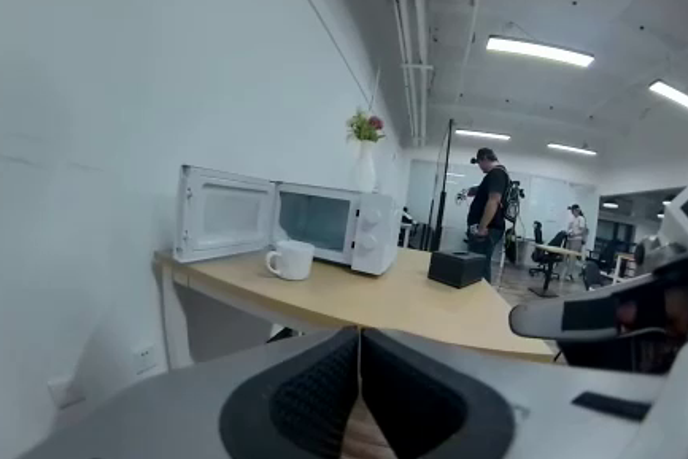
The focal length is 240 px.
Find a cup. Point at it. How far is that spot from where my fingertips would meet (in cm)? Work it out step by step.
Where the fingertips would meet: at (375, 318), depth ≈ 11.0 cm
Cup: at (291, 262), depth ≈ 58.3 cm
Forward = object depth − fingertip depth = 58.3 − 11.0 = 47.3 cm
Right of the fingertips ≈ -17.7 cm
Down from the fingertips ≈ 8.3 cm
Total distance = √(forward² + right² + down²) = √(47.3² + (-17.7)² + 8.3²) = 51.2 cm
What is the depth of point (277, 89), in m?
1.103
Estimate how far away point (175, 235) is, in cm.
51.6
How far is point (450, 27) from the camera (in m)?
2.846
